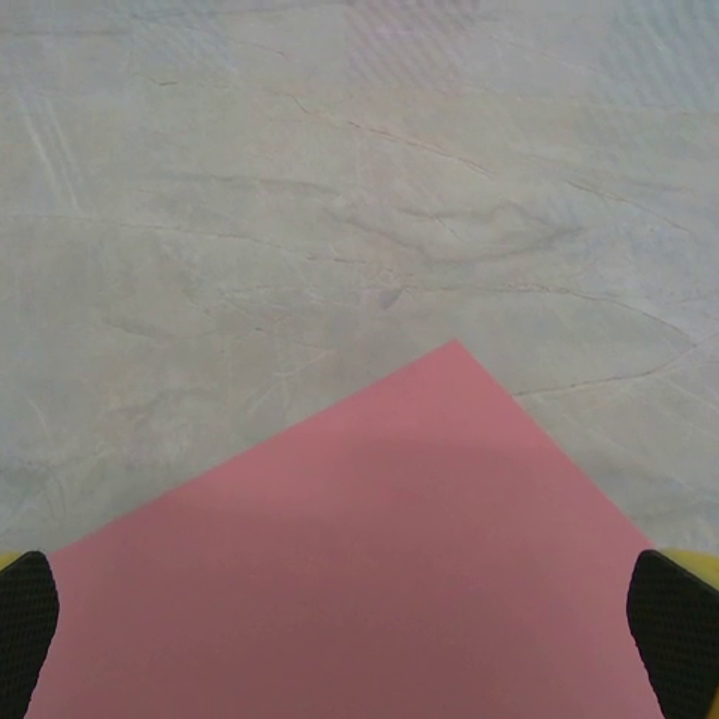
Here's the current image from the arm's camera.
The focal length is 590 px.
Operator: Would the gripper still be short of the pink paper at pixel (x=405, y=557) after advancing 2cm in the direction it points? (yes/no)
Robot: Yes
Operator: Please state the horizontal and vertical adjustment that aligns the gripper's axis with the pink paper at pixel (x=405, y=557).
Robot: Right 18mm / down 41mm
